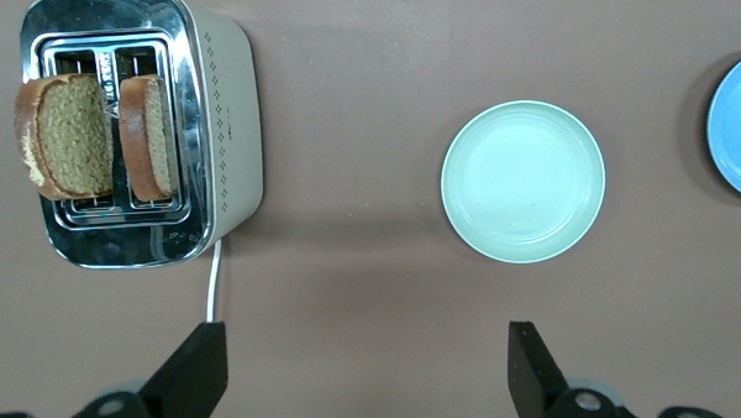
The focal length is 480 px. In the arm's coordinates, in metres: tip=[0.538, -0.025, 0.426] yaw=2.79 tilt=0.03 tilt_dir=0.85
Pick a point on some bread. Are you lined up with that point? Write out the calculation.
Bread: at (62, 125)
Going straight down, the gripper lands at: (395, 157)
Offset right in the image ~ -0.268 m
Offset up in the image ~ 0.059 m
Image right, in the arm's axes = (cos(yaw), sin(yaw)) = (cos(2.79), sin(2.79)) = (-0.939, 0.344)
Image up, in the arm's axes = (-sin(yaw), cos(yaw)) = (-0.344, -0.939)
Move = offset right * image right + offset up * image up = -0.268 * (-0.939, 0.344) + 0.059 * (-0.344, -0.939) = (0.231, -0.148) m
New position = tip + move = (0.538, -0.025) + (0.231, -0.148) = (0.769, -0.173) m
Length of the move = sqrt(0.231**2 + (-0.148)**2) = 0.274 m
Lined up (within 0.02 m)? 0.274 >= 0.02, so no
